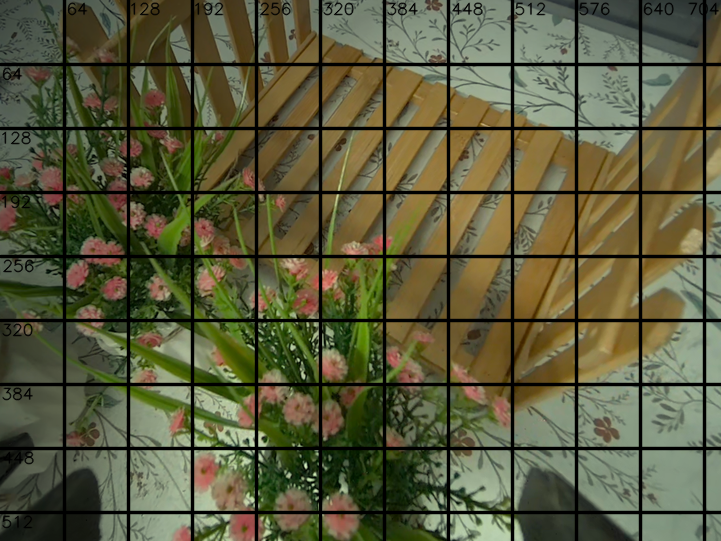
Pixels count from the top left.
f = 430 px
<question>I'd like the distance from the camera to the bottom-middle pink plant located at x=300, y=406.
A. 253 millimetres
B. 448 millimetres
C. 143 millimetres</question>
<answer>C.</answer>
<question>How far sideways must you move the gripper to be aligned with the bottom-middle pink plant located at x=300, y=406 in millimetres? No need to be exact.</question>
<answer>7 millimetres to the left</answer>
